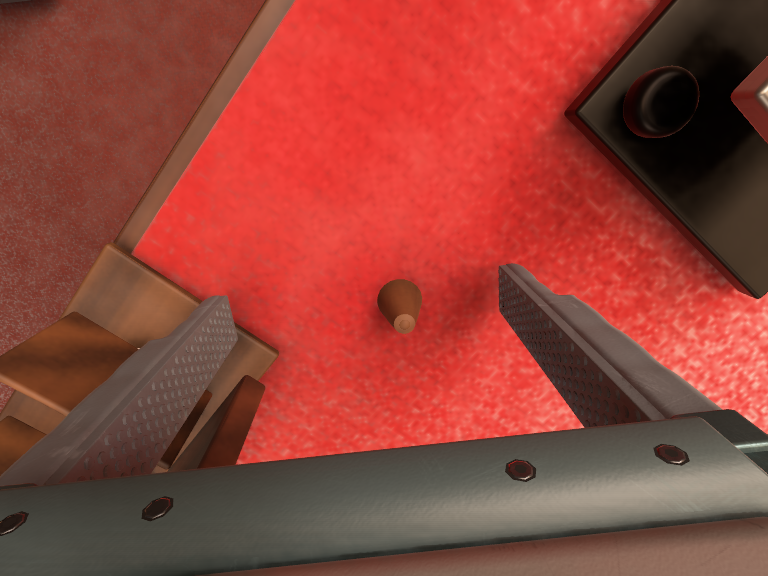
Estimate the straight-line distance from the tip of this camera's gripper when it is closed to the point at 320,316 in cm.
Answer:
3.4

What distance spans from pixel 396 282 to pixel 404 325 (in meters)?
0.031

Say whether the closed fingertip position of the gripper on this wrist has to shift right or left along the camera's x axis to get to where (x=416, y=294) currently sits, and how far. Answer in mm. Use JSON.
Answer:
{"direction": "right", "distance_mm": 25}

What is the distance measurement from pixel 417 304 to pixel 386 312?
0.016 meters

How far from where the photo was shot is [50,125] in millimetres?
884

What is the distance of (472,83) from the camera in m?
0.194

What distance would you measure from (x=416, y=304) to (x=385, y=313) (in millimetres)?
16

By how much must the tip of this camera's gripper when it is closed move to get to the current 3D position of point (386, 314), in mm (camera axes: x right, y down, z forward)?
(10, 6, 3)

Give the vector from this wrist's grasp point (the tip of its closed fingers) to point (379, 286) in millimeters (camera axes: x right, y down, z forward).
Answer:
(7, -8, 17)

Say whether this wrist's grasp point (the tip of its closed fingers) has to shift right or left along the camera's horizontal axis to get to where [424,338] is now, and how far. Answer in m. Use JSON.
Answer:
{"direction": "right", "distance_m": 0.031}

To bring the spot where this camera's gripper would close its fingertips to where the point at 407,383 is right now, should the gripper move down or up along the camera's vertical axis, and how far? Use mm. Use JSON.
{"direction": "down", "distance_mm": 47}

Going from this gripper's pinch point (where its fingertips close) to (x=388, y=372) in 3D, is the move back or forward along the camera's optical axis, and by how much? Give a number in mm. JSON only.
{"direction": "forward", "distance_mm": 35}

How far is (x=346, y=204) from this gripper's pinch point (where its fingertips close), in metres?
0.049

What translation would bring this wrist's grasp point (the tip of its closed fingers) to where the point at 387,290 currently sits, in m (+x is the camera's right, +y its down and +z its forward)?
(0.011, -0.006, 0.011)

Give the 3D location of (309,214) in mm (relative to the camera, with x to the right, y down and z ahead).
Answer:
(-37, -36, 211)

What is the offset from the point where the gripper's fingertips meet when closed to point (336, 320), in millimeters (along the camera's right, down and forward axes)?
(-17, 10, 23)

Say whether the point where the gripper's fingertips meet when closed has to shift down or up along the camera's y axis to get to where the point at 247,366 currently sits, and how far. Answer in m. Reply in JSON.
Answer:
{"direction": "down", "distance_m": 0.035}

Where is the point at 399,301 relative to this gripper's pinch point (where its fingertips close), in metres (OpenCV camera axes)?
(0.016, -0.001, -0.001)

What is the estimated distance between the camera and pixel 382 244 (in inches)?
8.56

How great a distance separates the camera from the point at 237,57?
0.189 metres
